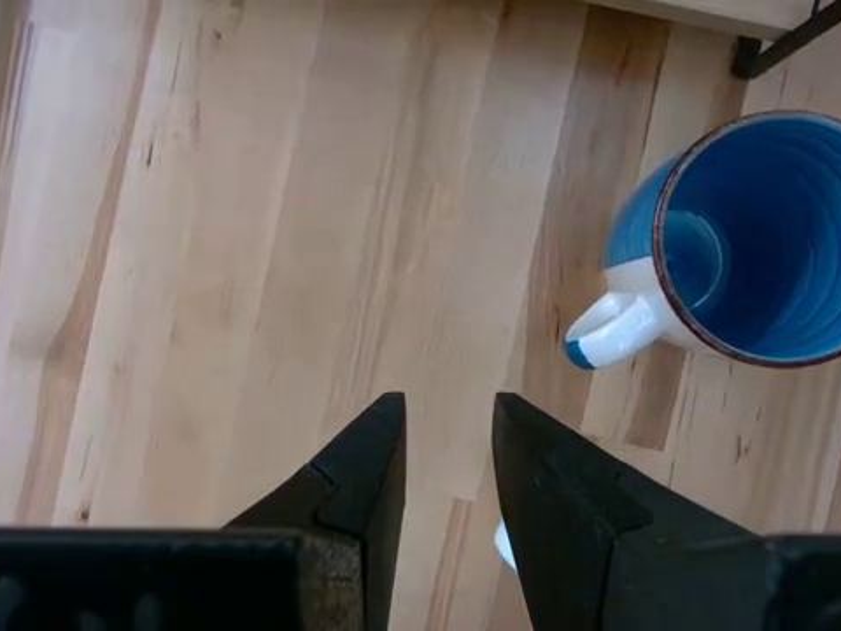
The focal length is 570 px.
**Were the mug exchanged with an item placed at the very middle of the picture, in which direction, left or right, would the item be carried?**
Right

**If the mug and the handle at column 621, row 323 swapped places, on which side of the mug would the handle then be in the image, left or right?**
Right

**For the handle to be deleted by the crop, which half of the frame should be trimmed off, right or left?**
Right

